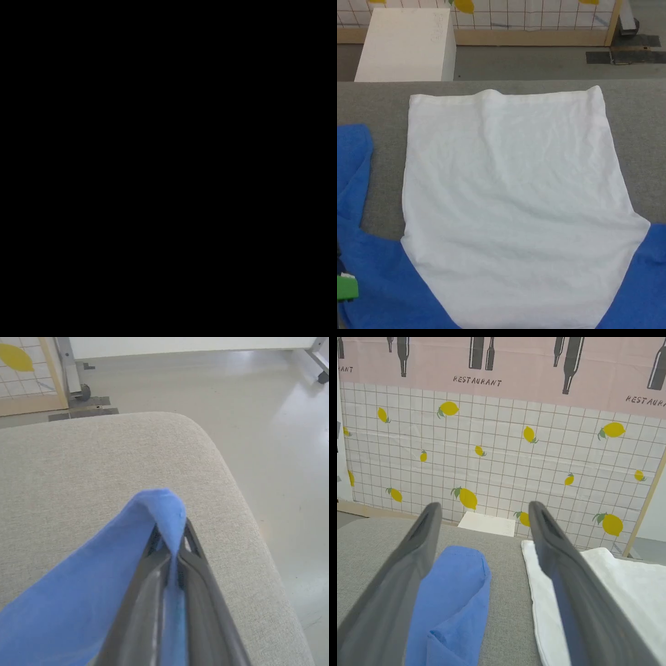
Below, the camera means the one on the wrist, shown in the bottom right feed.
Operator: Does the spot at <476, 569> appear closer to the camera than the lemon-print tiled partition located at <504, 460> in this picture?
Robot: yes
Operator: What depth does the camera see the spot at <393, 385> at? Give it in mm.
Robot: 822
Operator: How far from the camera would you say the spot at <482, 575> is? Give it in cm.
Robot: 33.4
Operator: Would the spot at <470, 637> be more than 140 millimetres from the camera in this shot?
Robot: yes
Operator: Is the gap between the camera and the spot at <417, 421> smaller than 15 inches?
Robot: no
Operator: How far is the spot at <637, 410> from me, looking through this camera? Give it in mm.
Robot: 789
